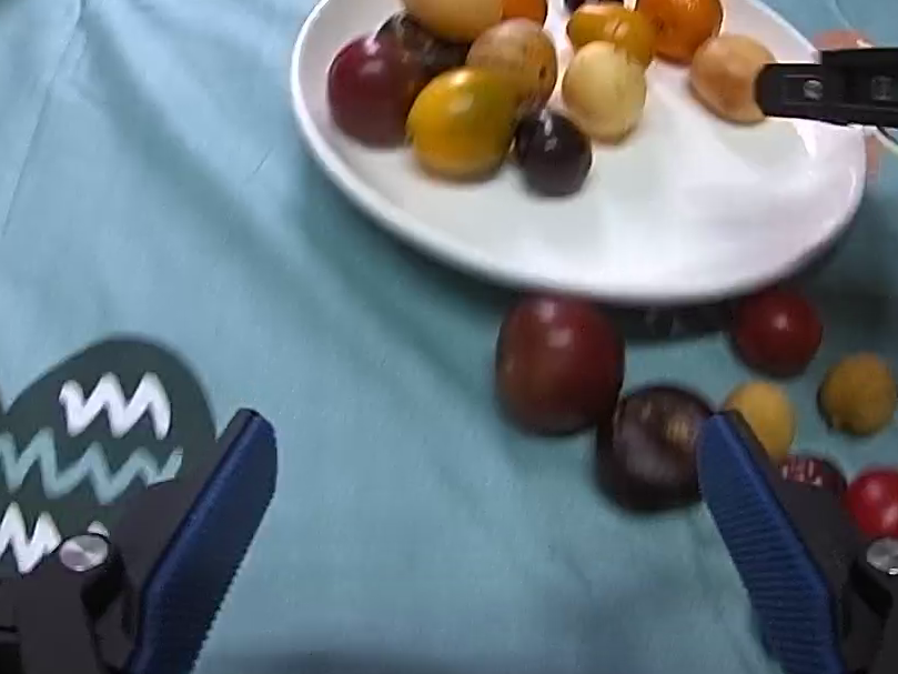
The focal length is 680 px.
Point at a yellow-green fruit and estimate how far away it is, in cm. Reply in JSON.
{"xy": [464, 120], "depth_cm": 24.9}
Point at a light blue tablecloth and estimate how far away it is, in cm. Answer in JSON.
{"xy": [64, 198], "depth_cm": 25.4}
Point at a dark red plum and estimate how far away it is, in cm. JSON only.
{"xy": [370, 87], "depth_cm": 25.5}
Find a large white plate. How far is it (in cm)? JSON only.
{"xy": [664, 225], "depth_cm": 26.4}
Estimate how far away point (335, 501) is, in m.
0.185
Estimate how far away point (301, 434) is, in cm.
19.8
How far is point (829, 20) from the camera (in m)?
0.404
